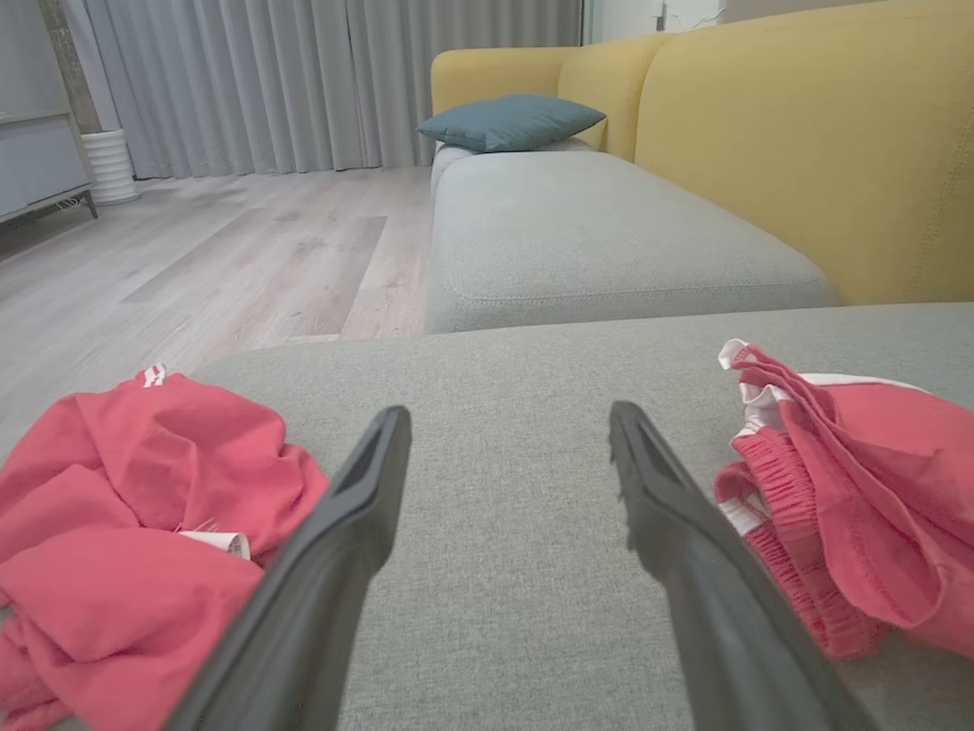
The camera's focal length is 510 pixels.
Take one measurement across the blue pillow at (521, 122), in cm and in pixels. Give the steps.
Physical size ~ 64.6 cm
Edge pixels: (419, 127), (604, 118)
Size in the image = sqrt((604 - 419)**2 + (127 - 118)**2) = 185 px
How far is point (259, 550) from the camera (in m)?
0.24
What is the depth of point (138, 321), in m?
1.41
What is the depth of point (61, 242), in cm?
213.8
